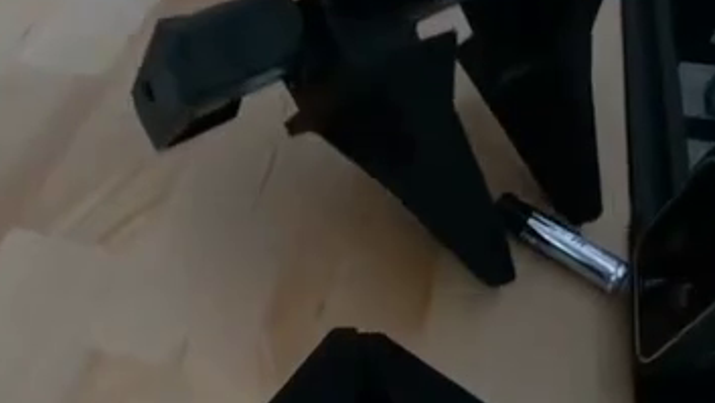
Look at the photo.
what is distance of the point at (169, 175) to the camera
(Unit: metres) around 0.227 m
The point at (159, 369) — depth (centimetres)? around 17.7 cm
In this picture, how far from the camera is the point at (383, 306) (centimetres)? around 19.6 cm
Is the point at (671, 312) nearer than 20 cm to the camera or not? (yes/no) yes
